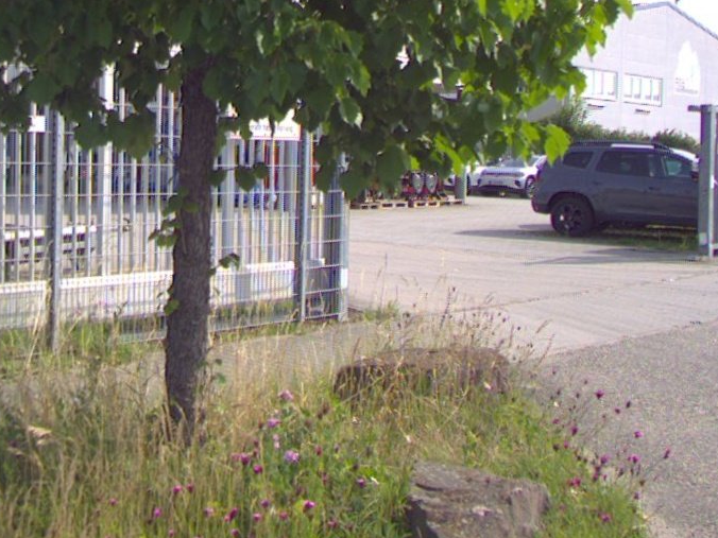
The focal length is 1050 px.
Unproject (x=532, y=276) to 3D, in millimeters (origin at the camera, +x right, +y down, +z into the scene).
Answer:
(1908, 54, 13119)

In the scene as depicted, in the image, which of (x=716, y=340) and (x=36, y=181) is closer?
(x=36, y=181)

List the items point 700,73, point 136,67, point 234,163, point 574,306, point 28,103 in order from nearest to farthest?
point 136,67
point 28,103
point 234,163
point 574,306
point 700,73

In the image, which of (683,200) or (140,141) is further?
(683,200)

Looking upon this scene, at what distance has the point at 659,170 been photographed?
64.7 feet

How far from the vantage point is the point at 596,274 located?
13.6m

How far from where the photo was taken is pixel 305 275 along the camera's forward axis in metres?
8.70

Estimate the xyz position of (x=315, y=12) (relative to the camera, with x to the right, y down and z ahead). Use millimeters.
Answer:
(-115, -677, 2912)

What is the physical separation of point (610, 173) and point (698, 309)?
9009mm

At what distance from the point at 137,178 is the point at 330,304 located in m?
2.41

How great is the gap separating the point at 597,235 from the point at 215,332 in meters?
12.9

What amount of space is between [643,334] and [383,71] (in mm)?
6450

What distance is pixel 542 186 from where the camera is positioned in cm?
2059

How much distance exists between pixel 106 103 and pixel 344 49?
0.76 m

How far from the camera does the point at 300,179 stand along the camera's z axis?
26.5 meters

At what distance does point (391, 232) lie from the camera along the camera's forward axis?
61.8ft

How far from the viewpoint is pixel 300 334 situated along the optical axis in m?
8.16

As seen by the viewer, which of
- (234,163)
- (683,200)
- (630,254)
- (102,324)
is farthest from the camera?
(683,200)

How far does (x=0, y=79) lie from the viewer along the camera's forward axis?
309 cm

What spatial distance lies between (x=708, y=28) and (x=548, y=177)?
144ft

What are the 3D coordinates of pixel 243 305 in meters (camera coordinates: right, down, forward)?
(-0.99, 0.30, 9.16)

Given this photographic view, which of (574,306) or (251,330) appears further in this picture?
(574,306)

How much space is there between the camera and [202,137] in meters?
4.24
